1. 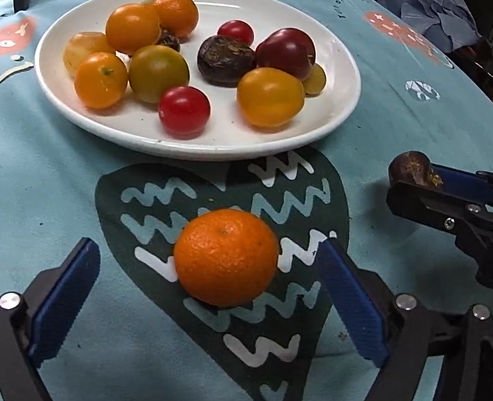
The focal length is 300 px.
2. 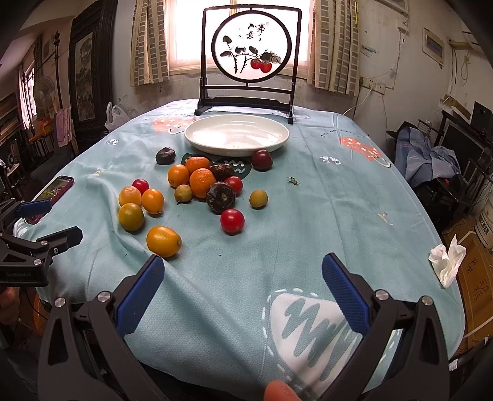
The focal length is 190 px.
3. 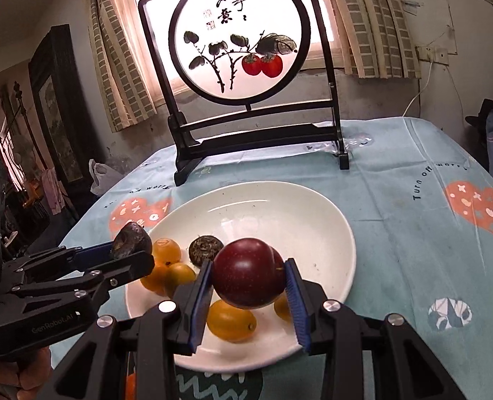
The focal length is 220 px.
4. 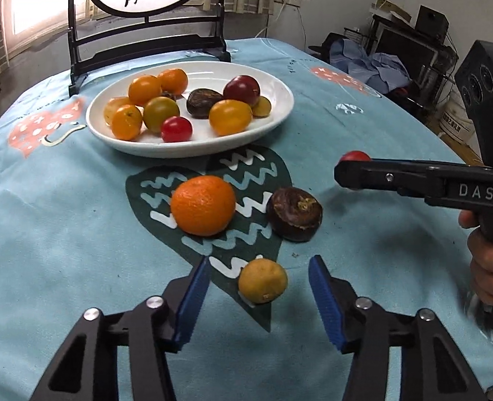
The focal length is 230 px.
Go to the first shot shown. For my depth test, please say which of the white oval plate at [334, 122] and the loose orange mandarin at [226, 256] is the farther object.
The white oval plate.
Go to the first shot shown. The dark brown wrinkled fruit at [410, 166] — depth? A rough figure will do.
145 millimeters.
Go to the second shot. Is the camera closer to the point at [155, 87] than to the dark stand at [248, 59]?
No.
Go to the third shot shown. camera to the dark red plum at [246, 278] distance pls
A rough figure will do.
100 millimeters.
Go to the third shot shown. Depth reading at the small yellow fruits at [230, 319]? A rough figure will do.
149 millimeters.
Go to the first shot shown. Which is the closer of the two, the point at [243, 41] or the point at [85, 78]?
The point at [85, 78].
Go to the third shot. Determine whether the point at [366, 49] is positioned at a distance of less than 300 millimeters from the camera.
No.
